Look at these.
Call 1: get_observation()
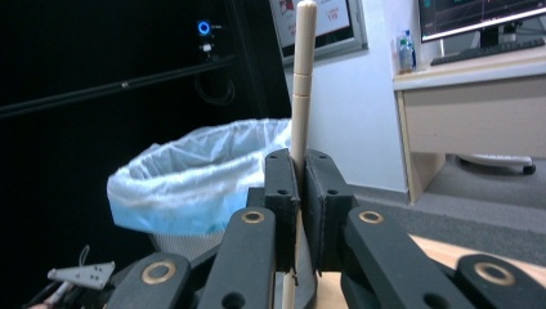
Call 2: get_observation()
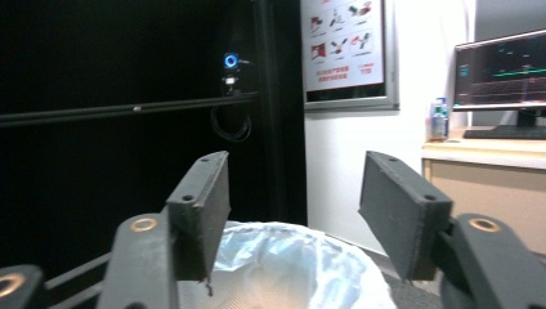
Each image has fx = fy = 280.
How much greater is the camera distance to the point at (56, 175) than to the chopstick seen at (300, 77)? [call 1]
106.7cm
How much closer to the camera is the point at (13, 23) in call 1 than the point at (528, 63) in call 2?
25.4cm
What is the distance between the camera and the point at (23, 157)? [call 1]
108.4cm
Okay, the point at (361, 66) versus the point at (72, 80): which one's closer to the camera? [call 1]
The point at (72, 80)
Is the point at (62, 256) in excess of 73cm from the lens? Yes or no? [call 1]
Yes
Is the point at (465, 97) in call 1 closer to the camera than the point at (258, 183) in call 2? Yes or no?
Yes
